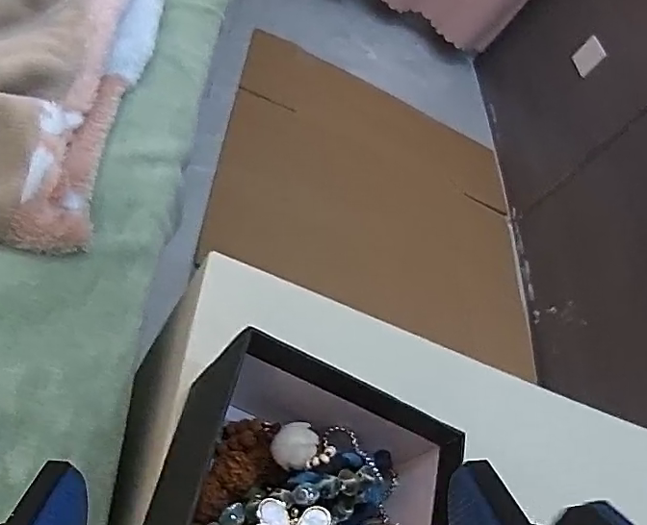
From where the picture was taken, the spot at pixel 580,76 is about 1.3m away.
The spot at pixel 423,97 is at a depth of 1.5m.
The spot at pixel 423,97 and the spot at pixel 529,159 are 0.3m apart.
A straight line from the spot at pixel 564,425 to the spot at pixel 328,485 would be 0.2m long.
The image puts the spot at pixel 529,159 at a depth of 1.4m.
